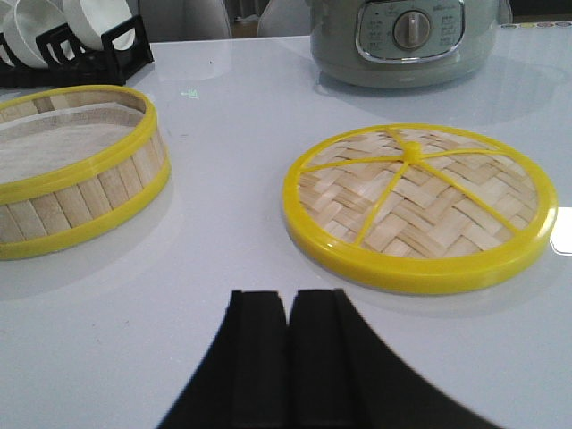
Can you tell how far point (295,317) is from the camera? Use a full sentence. In camera coordinates, point (295,317) has a depth of 0.102 m.
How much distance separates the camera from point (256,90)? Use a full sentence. From the lens, point (256,90) is about 0.629 m away.
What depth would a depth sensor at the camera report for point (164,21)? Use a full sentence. The image puts point (164,21) at a depth of 0.985 m.
